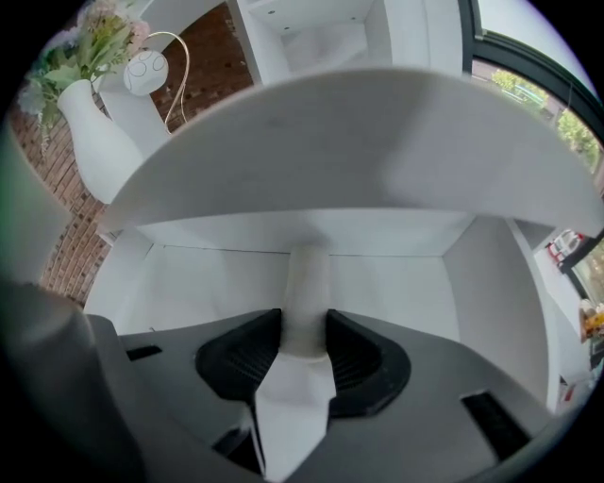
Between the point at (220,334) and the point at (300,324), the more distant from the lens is the point at (300,324).
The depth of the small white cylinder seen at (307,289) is 4 inches.
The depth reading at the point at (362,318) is 3 inches.
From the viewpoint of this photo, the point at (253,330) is 3 inches away.
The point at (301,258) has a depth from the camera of 4 inches.
